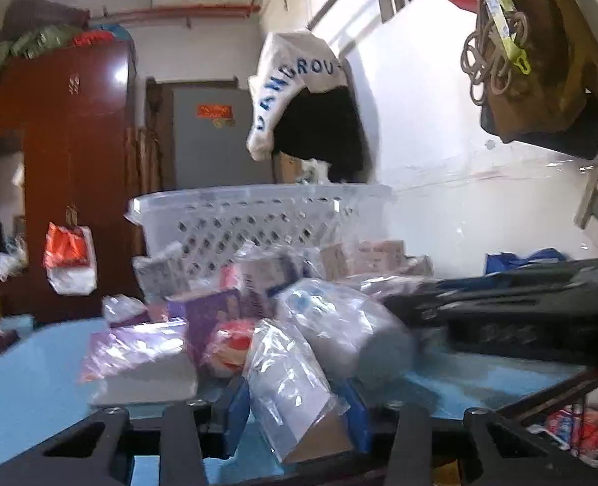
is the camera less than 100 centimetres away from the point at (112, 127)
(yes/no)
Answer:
no
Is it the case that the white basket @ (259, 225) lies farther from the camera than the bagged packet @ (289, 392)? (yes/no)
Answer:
yes
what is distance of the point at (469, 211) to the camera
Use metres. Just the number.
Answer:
0.981
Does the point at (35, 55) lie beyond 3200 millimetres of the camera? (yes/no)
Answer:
no
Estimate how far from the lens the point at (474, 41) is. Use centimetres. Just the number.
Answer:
62.9
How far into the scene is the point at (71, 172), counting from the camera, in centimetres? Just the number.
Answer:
216.0
